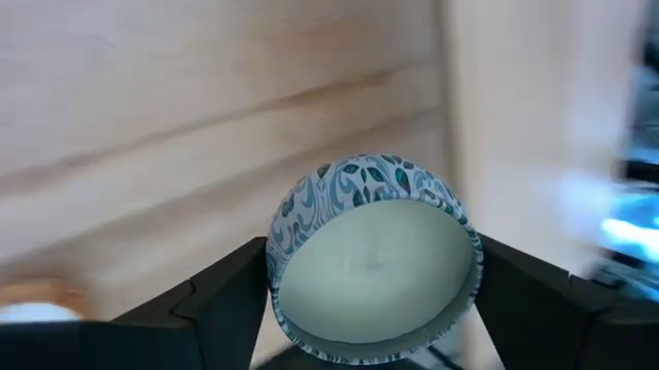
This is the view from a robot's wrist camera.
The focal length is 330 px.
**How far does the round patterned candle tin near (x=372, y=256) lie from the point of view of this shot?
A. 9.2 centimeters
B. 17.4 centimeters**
A

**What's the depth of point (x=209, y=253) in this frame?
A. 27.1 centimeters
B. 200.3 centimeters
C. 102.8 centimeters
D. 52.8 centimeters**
A

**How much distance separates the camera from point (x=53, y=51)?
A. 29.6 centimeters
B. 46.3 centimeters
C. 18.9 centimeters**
C

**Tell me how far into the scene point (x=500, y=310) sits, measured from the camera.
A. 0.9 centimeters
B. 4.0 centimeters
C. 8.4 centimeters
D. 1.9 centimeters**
C

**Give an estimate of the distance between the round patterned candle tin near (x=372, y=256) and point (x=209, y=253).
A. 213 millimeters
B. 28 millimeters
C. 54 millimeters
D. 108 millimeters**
A

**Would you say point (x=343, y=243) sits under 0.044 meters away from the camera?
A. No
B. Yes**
A

